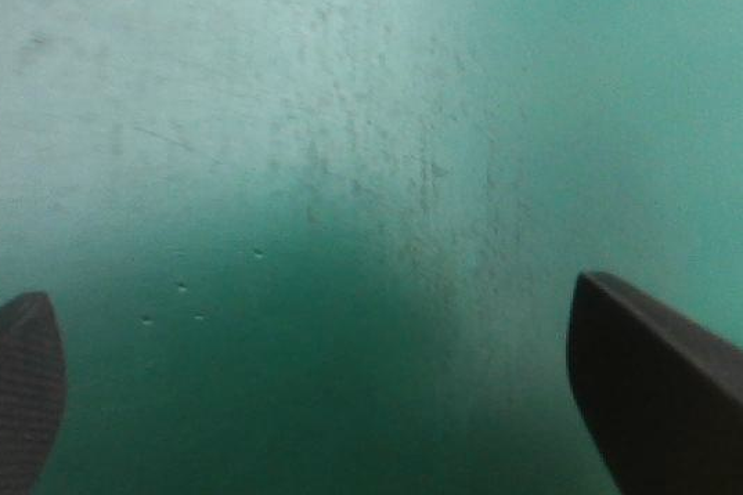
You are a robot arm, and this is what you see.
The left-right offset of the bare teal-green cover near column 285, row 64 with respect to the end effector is 8 millimetres left.
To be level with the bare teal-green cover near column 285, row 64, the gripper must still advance 140 millimetres.
